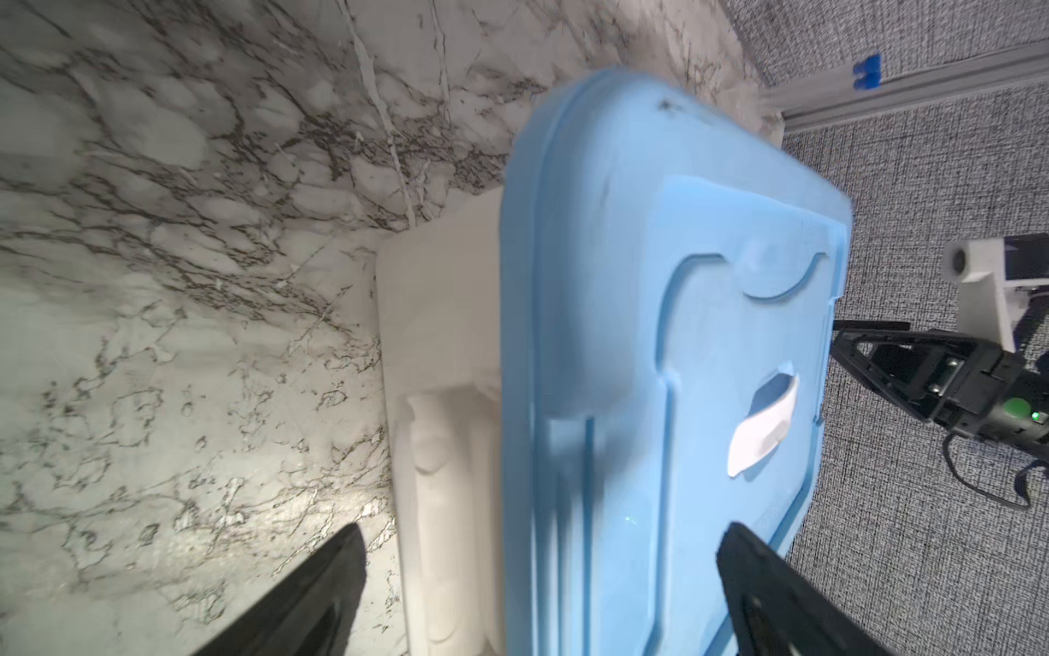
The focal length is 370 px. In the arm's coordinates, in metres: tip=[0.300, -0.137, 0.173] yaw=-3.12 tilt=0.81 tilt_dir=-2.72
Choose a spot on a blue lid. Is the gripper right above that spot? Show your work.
Blue lid: pixel (675, 238)
Spot straight below the gripper: (536, 548)
Gap right in the picture: about 0.036 m
Gap up in the picture: about 0.073 m
Picture right, in the arm's axes = (cos(yaw), sin(yaw)) = (cos(-3.12), sin(-3.12)) = (-1.000, -0.022)
Picture up, in the arm's axes = (-sin(yaw), cos(yaw)) = (0.022, -1.000)
Move = gap right * picture right + gap up * picture up = 0.036 * (-1.000, -0.022) + 0.073 * (0.022, -1.000) = (-0.034, -0.074) m
Target = tip + move = (0.300, -0.137) + (-0.034, -0.074) = (0.266, -0.211) m
Length of the move = sqrt((-0.034)^2 + (-0.074)^2) = 0.081 m
Lined up (within 0.02 m)? 0.081 >= 0.02, so no
